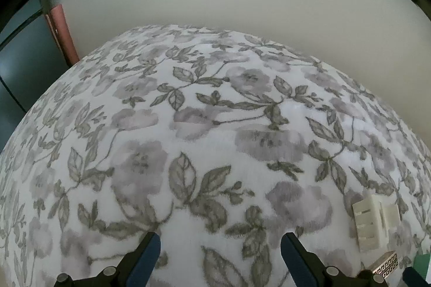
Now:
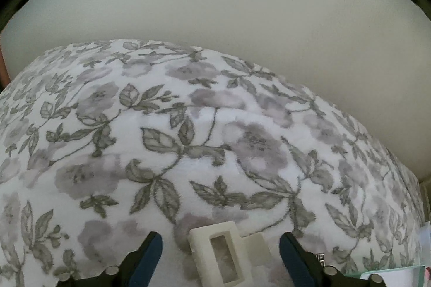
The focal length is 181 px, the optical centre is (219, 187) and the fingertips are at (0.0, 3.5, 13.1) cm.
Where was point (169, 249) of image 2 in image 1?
[342, 212]
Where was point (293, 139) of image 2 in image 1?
[393, 151]
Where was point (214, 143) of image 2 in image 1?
[356, 143]
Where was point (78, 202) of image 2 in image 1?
[264, 164]
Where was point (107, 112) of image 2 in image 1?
[268, 95]
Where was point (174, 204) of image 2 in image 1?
[343, 180]
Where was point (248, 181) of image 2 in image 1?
[376, 174]
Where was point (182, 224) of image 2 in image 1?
[348, 196]
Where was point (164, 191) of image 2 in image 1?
[337, 169]
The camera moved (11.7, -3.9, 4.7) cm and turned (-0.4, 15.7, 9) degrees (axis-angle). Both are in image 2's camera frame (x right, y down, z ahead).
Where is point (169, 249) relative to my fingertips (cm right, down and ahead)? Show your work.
Same point in image 1: (342, 212)
Lens distortion: too large to triangulate
Estimated depth ≈ 12.8 cm
Right of the camera ≈ -3.8 cm
Down from the camera ≈ 4.7 cm
Offset = (right, down, depth) - fingertips = (-3.8, 4.7, 12.8) - (0.0, 3.5, 13.1) = (-3.8, 1.2, -0.3) cm
Between the fingers? maybe
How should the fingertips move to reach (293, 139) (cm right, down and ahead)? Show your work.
Same point in image 1: (393, 151)
Lens distortion: too large to triangulate
Estimated depth ≈ 19.8 cm
Right of the camera ≈ 8.9 cm
Down from the camera ≈ -5.7 cm
Offset = (right, down, depth) - fingertips = (8.9, -5.7, 19.8) - (0.0, 3.5, 13.1) = (8.9, -9.2, 6.7) cm
Between the fingers? no
